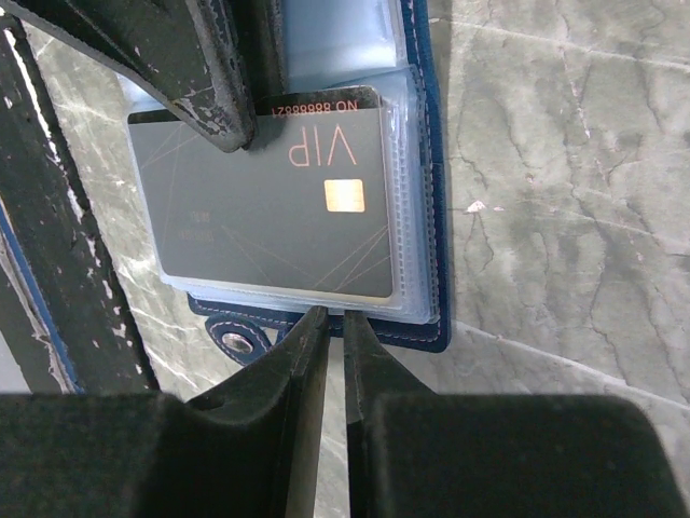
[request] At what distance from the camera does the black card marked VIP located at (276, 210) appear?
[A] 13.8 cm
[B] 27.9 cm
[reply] [A] 13.8 cm
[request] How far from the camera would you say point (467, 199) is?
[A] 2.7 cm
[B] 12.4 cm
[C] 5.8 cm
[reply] [B] 12.4 cm
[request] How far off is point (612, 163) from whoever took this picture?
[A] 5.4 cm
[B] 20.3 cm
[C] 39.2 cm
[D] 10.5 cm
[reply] [D] 10.5 cm
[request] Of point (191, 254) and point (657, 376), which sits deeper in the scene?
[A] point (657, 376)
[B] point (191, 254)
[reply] [B] point (191, 254)
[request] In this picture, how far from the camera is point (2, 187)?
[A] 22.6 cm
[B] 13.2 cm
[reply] [A] 22.6 cm
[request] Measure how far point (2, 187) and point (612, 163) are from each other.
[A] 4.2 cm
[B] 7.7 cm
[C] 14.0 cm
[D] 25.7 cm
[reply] [D] 25.7 cm
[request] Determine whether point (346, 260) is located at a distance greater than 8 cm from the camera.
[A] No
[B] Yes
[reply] [B] Yes
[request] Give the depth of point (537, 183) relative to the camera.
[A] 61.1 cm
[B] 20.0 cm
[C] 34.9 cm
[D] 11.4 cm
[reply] [D] 11.4 cm
